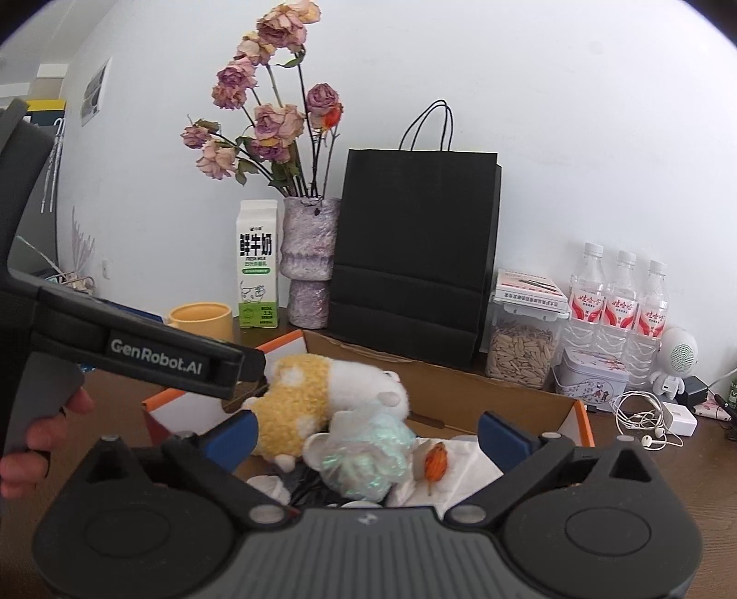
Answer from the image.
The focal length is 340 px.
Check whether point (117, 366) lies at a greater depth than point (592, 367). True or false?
False
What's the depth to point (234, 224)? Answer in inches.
31.3 in
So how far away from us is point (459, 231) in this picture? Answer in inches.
18.0 in
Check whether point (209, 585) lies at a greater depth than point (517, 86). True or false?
False
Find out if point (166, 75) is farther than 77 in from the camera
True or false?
False
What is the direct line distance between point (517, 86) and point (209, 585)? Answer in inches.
26.7 in
